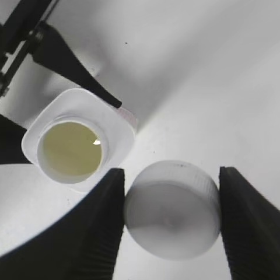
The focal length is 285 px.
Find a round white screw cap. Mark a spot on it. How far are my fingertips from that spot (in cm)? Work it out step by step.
Where the fingertips would meet: at (173, 189), depth: about 12.1 cm
Round white screw cap: at (173, 209), depth: about 10.7 cm
Ahead = object depth - fingertip depth = 10.7 - 12.1 = -1.4 cm
Right of the fingertips: about 0.0 cm
Down from the fingertips: about 0.5 cm
Straight-line distance = sqrt(ahead^2 + right^2 + down^2) = sqrt((-1.4)^2 + 0.0^2 + 0.5^2) = 1.5 cm
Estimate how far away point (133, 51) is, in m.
0.26
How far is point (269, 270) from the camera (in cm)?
6.3
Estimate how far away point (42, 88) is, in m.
0.26
